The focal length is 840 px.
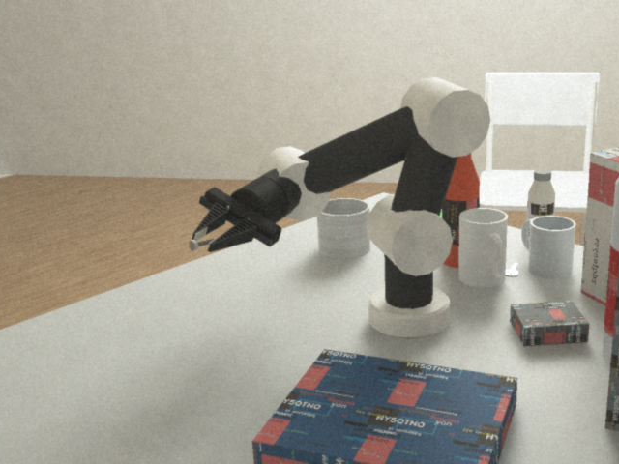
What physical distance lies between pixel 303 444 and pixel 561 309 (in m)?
0.460

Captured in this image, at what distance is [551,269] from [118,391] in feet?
2.216

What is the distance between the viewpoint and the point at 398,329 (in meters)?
1.147

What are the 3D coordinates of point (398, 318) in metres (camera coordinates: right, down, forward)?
(0.121, 0.117, 1.142)

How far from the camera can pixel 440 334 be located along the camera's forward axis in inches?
45.58

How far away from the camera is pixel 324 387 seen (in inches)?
38.40

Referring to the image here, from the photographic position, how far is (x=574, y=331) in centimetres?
110.8

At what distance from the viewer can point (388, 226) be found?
44.09 inches

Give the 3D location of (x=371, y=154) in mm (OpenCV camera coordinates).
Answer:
(85, -105, 1141)

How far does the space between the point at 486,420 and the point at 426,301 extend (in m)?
0.291

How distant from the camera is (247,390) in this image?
105.1 centimetres

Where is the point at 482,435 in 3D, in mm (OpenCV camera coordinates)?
(179, 211, 869)

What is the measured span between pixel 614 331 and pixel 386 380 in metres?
0.262

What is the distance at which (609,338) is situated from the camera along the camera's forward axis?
1048mm

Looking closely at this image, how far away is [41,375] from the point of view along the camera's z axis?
3.651 ft

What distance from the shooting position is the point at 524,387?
1021 mm
